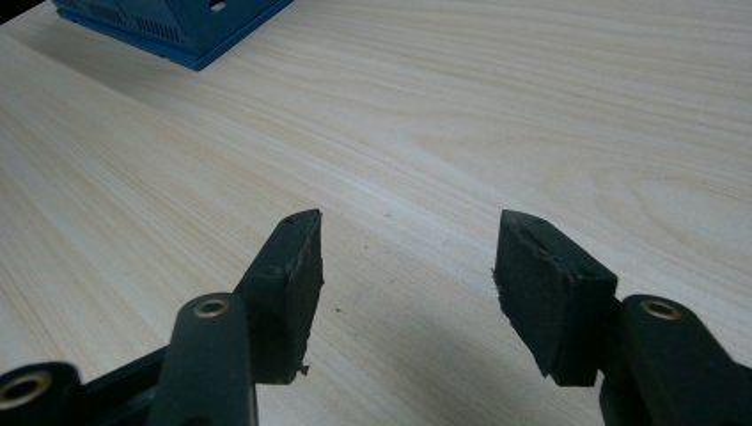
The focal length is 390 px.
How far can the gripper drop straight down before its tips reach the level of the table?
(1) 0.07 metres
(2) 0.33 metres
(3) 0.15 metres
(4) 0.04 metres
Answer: (4)
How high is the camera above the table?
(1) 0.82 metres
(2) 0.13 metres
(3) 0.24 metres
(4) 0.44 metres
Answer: (2)
